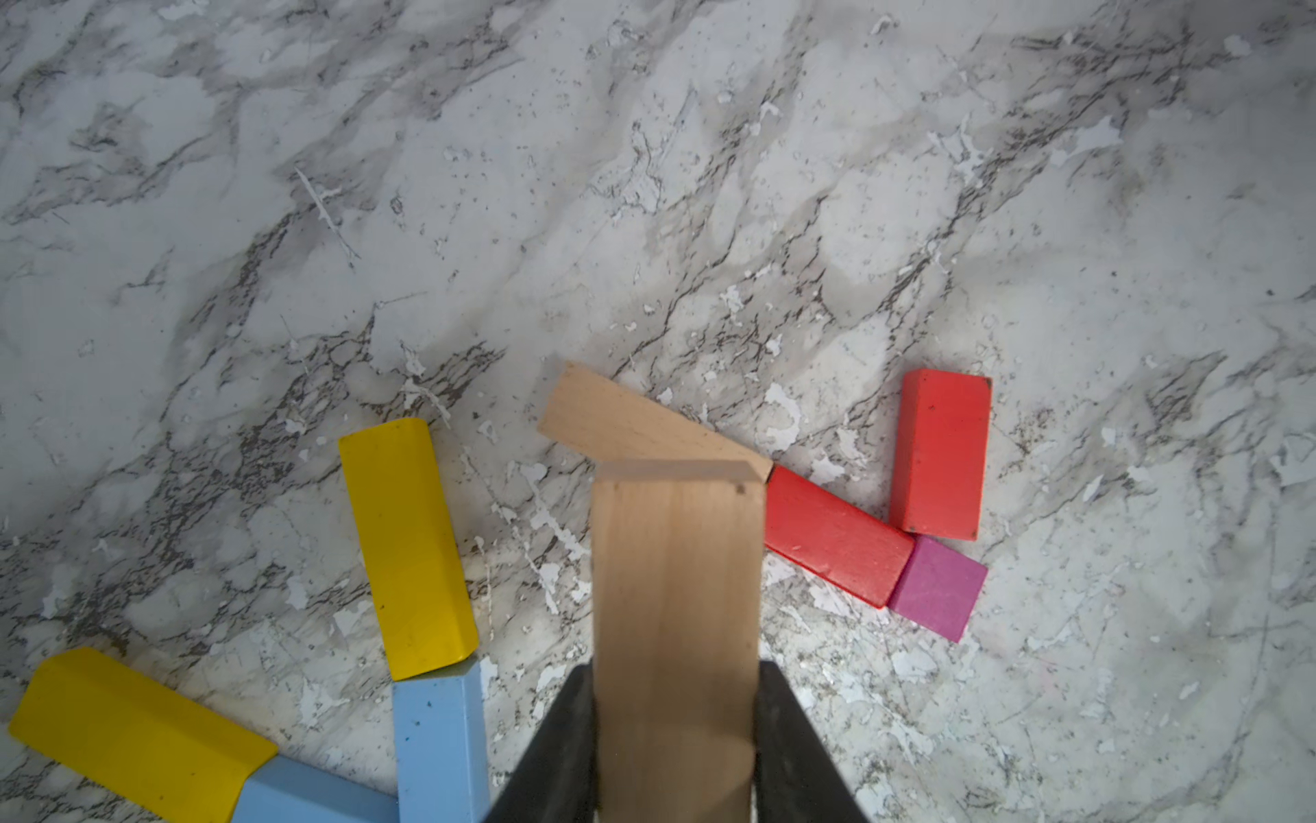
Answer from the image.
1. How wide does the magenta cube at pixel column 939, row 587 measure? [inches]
1.2 in
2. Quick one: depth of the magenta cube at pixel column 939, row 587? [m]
0.177 m
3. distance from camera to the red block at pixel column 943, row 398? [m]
0.180 m
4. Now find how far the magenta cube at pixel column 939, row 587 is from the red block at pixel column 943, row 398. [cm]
6.8 cm
